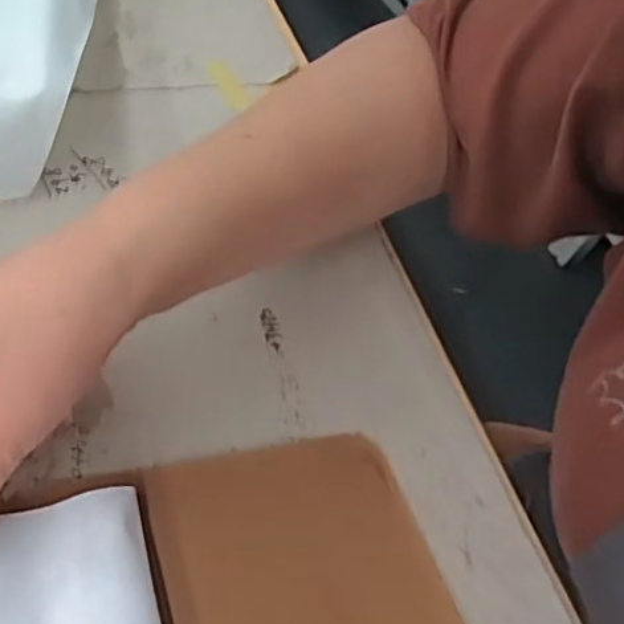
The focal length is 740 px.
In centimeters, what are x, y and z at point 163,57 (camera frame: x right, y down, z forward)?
(-9.0, -15.6, 43.3)

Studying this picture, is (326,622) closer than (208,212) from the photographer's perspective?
No

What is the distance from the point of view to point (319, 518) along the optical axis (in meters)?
0.308

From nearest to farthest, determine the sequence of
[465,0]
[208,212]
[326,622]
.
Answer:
1. [208,212]
2. [326,622]
3. [465,0]

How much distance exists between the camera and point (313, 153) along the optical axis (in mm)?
289

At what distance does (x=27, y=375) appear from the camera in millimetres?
224

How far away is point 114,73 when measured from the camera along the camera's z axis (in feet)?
1.367

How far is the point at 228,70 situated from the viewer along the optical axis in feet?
1.457

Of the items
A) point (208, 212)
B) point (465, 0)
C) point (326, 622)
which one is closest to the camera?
point (208, 212)

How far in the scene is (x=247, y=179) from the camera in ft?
0.892

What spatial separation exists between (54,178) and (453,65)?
19.8 centimetres

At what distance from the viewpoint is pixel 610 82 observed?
25.1 cm

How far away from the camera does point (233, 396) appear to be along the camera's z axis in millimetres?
327

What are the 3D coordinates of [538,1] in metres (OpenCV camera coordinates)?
(0.080, -0.114, 0.282)

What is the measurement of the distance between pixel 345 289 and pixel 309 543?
124mm

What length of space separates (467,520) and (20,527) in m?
0.173

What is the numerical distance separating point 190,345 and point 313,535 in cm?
9.1

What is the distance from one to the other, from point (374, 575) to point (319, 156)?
157mm

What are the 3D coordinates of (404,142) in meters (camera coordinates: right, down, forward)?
(0.037, -0.073, 0.325)

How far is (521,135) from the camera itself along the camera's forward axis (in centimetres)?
30.7

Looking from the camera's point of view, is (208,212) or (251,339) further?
(251,339)
